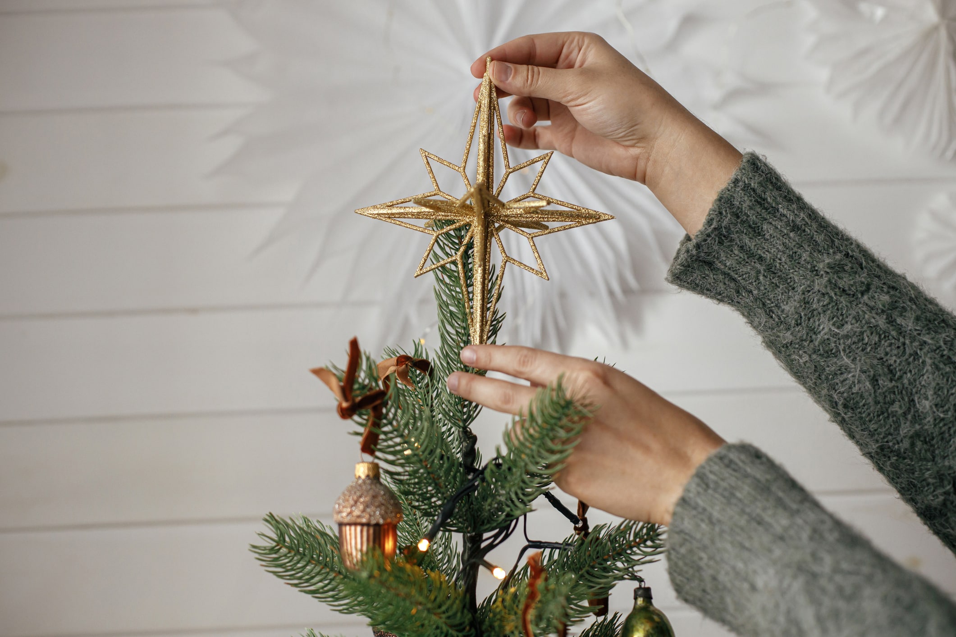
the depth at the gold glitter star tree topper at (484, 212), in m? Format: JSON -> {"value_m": 0.44}
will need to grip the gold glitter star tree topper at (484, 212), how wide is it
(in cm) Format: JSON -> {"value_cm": 16}
